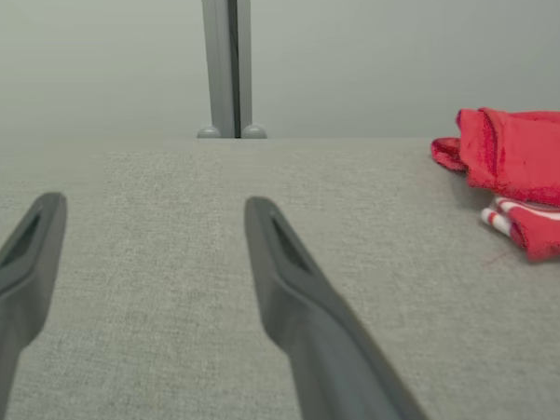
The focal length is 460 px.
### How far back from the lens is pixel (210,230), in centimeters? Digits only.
29.9

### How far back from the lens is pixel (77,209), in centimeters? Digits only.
31.5

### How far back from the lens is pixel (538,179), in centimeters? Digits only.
31.8

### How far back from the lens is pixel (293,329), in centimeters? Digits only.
8.3

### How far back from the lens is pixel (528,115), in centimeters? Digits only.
39.5

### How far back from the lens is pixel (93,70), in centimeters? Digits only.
66.6

